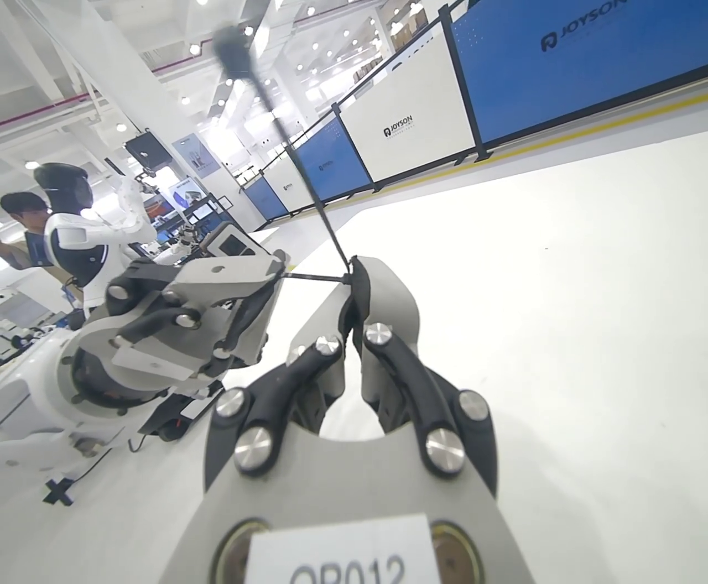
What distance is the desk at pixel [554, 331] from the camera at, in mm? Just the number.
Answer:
214
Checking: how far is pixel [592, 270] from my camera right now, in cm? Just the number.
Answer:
23.9
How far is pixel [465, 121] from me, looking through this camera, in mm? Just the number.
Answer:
2216
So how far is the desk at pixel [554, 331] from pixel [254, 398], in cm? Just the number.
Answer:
24.1
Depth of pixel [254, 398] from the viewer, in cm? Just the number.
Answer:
7.2
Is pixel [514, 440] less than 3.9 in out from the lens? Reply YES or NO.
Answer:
NO
